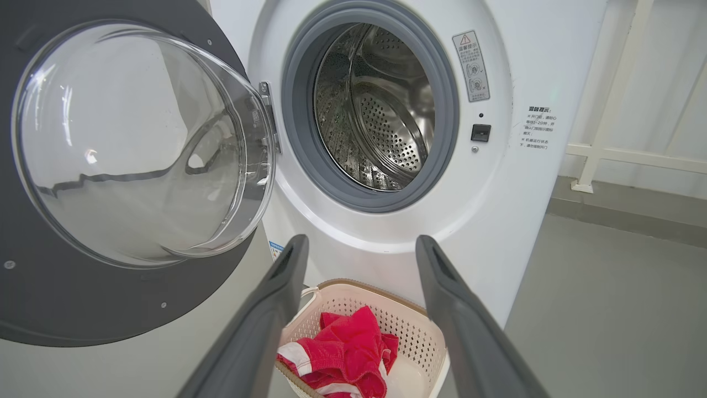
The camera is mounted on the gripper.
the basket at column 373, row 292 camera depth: 54.3 centimeters.
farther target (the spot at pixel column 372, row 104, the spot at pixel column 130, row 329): The spot at pixel column 372, row 104.
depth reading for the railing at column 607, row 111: 83.3 centimeters.
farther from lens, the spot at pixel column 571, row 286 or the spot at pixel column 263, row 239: The spot at pixel column 263, row 239.
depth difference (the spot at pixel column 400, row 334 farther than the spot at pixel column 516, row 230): 17.5 centimeters.
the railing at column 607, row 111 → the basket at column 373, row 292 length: 94.8 centimeters.
